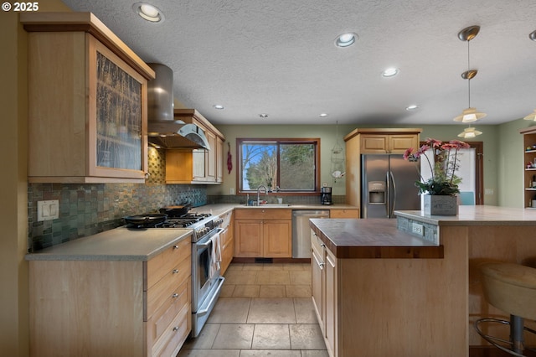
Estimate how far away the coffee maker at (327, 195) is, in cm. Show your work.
Edge pixels: (326, 186), (326, 205)
Physical span ≈ 34.2 cm
Apparent span = 205 − 186 = 19 px
Focal length ≈ 230 px
Distance from the camera = focal length × physical span / apparent span = 230 × 34.2 / 19 = 414.0 cm
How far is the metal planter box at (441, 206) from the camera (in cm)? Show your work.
Edge pixels: (420, 204), (458, 205)
Physical span ≈ 26.2 cm
Apparent span = √((458 − 420)² + (205 − 204)²) = 38 px
Distance from the camera = focal length × physical span / apparent span = 230 × 26.2 / 38 = 158.6 cm
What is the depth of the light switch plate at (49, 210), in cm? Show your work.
Edge pixels: (36, 210), (59, 210)
Physical span ≈ 13.2 cm
Apparent span = 59 − 36 = 23 px
Distance from the camera = focal length × physical span / apparent span = 230 × 13.2 / 23 = 132.0 cm
